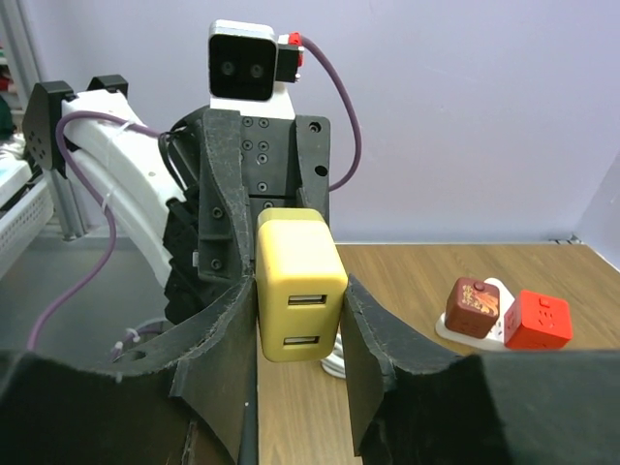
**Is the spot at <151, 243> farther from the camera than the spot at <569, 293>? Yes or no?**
No.

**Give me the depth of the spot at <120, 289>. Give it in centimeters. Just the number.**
57.8

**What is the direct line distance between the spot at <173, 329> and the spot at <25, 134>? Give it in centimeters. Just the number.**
50.7

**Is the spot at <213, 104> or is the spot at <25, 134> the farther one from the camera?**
spot at <25, 134>

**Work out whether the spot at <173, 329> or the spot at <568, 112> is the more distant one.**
spot at <568, 112>

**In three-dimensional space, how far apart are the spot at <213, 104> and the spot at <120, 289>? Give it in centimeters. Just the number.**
43.6

